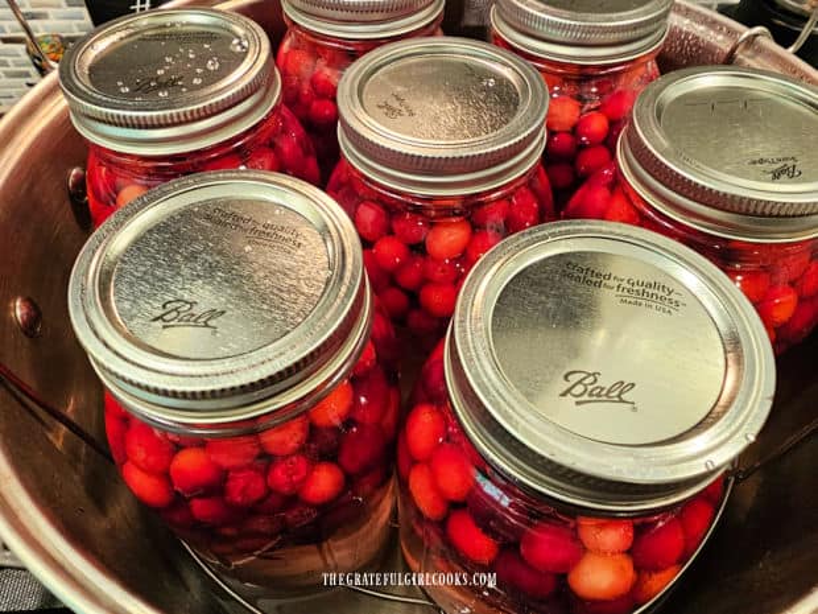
Looking at the picture, what's the actual width of the silver metal lid located at x=607, y=366?
Options: 0.03 meters | 0.07 meters
=> 0.07 meters
Can you estimate how far the cranberry located at x=602, y=576 is from the silver metal lid located at x=607, y=366?
Options: 0.12 meters | 0.05 meters | 0.08 meters | 0.03 meters
=> 0.05 meters
